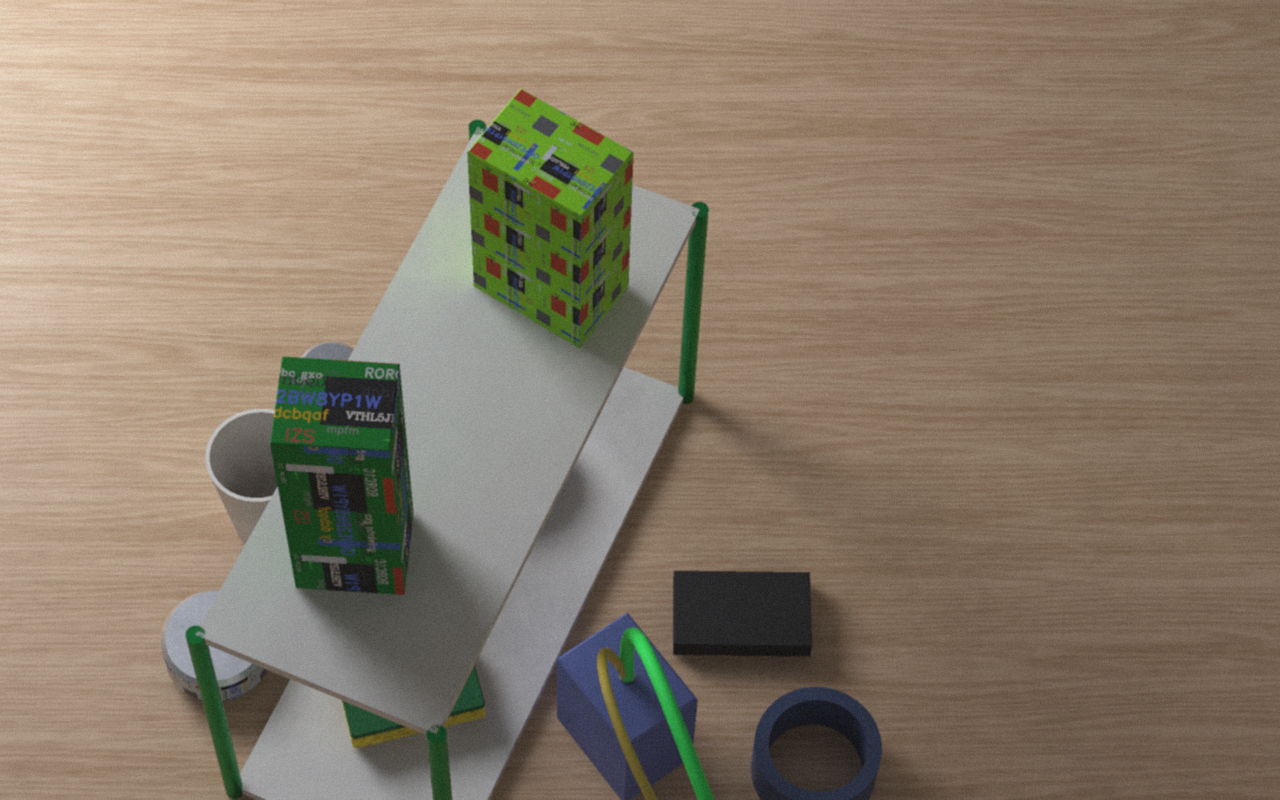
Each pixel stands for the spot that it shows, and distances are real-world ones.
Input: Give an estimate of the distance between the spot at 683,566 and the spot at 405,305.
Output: About 0.36 metres
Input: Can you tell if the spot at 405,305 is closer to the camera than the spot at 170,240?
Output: Yes
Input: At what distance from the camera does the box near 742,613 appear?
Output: About 2.36 metres
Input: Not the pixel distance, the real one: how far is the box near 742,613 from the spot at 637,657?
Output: About 0.15 metres
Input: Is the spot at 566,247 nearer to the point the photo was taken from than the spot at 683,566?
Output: Yes
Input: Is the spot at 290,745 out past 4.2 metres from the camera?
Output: No
